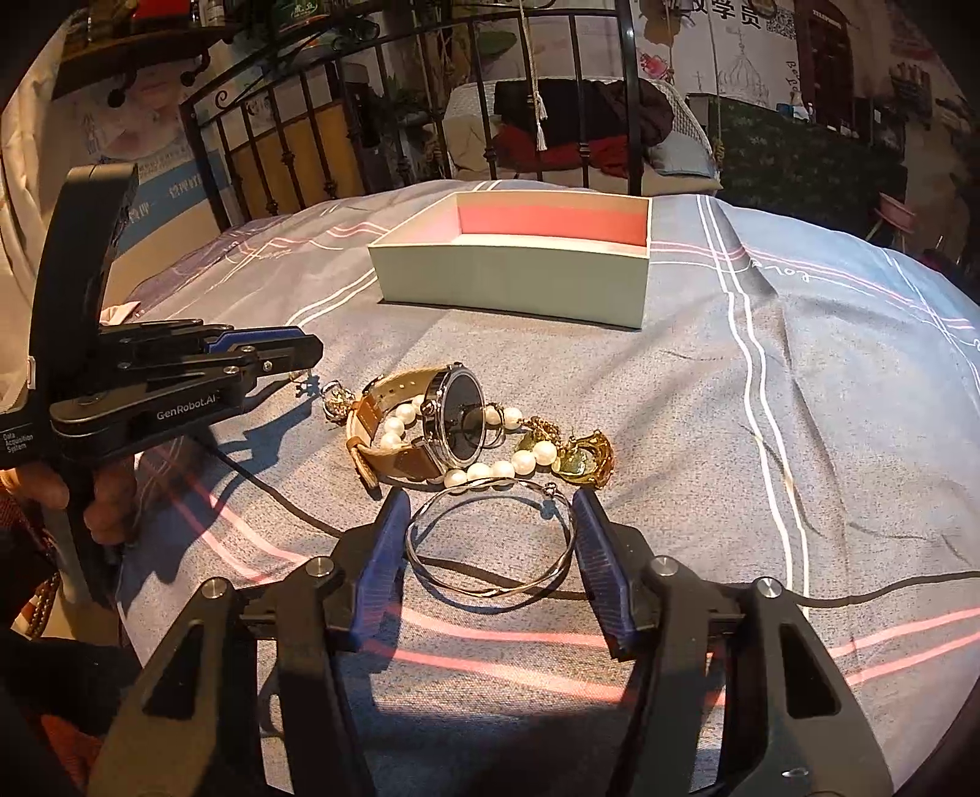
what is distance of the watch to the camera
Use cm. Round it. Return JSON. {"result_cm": 14}
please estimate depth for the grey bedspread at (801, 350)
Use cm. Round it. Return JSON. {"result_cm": 18}
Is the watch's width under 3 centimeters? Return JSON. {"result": false}
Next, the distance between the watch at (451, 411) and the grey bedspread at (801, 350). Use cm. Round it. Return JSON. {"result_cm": 22}
